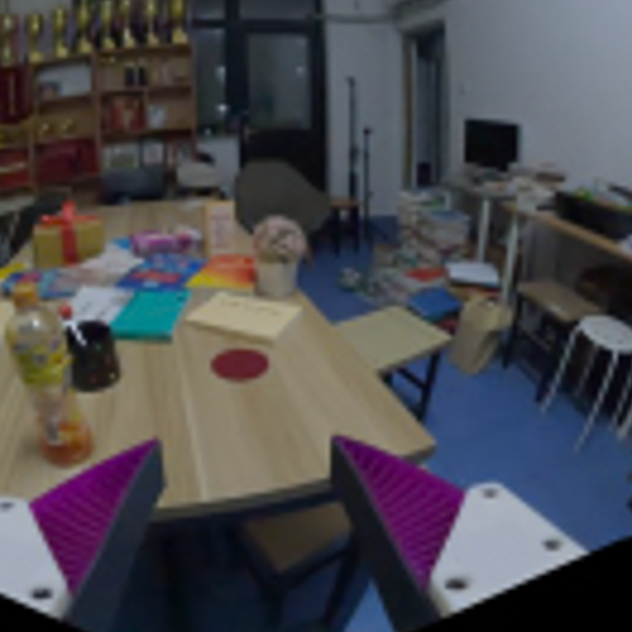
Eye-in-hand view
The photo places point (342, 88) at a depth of 3.77 m.
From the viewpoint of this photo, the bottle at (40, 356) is 0.36 m away.
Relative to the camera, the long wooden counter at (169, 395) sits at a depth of 0.58 m.
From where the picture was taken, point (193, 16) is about 2.98 m away.
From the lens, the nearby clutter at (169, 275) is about 0.96 m away.
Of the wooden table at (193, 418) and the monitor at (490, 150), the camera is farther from the monitor.
